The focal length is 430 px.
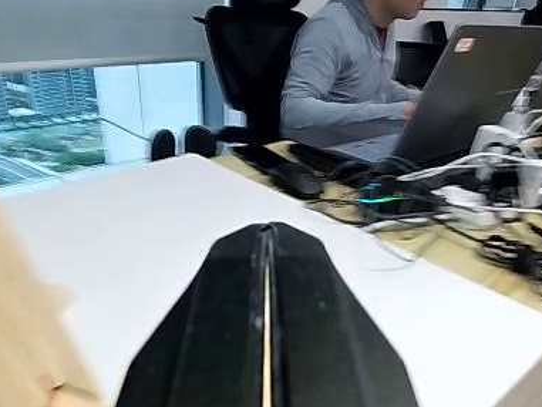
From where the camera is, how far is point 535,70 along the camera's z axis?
784 mm

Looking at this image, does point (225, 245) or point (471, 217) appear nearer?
point (225, 245)

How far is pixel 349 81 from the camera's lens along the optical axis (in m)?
1.071

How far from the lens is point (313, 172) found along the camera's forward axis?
2.359ft

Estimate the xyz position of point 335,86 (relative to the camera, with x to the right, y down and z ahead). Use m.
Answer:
(0.157, -0.289, 1.064)

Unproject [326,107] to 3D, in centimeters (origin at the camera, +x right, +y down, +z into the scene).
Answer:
(12.7, -22.0, 98.8)

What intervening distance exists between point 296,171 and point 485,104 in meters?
0.352

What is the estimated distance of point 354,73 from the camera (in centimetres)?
106.1

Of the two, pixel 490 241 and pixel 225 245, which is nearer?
pixel 225 245

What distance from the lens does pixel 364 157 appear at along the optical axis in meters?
0.767

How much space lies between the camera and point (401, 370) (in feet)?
0.202

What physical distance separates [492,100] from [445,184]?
211mm

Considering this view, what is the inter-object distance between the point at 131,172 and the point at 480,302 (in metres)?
0.547

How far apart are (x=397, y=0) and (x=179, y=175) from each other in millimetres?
680

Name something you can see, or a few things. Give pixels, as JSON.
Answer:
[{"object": "laptop", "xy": [460, 88]}]

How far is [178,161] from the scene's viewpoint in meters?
0.774

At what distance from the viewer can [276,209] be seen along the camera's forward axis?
627 millimetres
